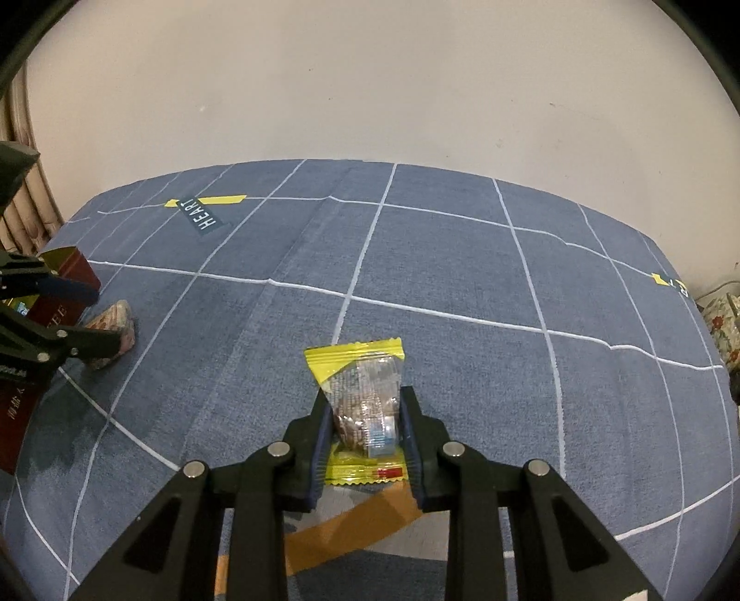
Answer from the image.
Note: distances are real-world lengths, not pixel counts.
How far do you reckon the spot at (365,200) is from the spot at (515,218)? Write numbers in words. fifteen centimetres
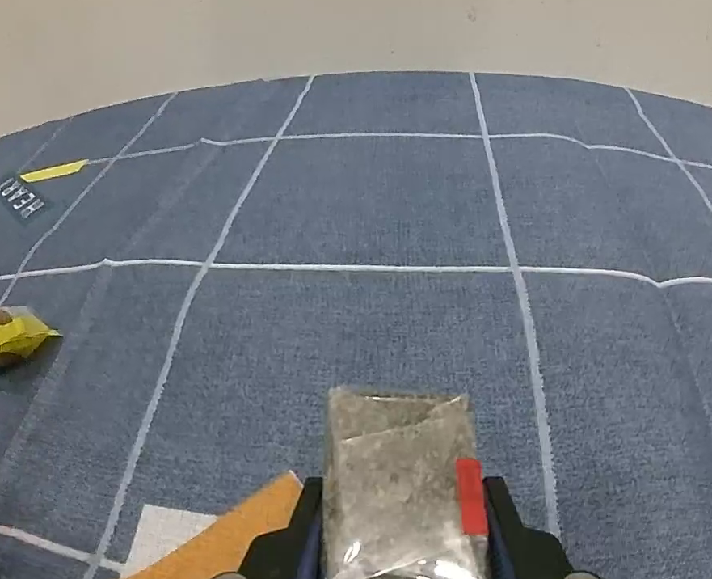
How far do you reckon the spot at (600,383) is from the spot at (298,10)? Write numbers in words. thirty-six centimetres
